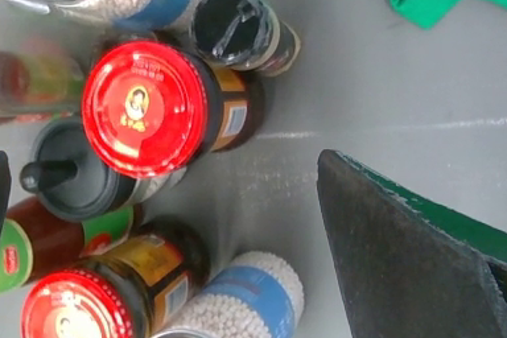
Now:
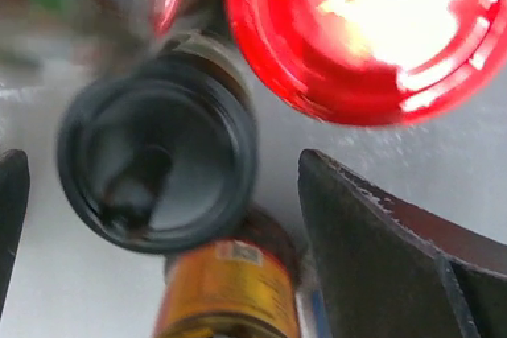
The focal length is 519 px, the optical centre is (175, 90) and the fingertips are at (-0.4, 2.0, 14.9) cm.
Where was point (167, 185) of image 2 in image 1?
[71, 180]
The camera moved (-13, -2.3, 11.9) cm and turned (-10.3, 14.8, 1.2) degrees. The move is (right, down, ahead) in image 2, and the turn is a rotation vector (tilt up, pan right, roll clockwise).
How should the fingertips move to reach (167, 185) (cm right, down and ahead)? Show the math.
Same point in image 1: (71, 180)
Lens distortion: small
With the camera's turn undone = (71, 180) rotated by (10.3, -14.8, -1.2) degrees = (-76, 93)
Shift in x = -76 - 167 = -243 px
Pixels from centre = -76 - 175 = -251 px
Depth = (focal length · move right - pixels from centre · move ahead) / shift = (519 · (-13) - (-251) · 11.9) / (-243) = (-6747 - (-2986.9)) / (-243) = -3760.1 / (-243) = 15.5 cm
Right of the camera = (x - centre x) · depth / focal length = (167 - 175) · 15.5 / 519 = -0.2 cm
Down from the camera = (y - centre y) · depth / focal length = (185 - 90) · 15.5 / 519 = 2.8 cm
From the fingertips = (right, down, depth) - fingertips = (-0.2, 2.8, 15.5) - (-0.4, 2.0, 14.9) = (0.2, 0.8, 0.6) cm
Would closing now pinch that exact spot? yes
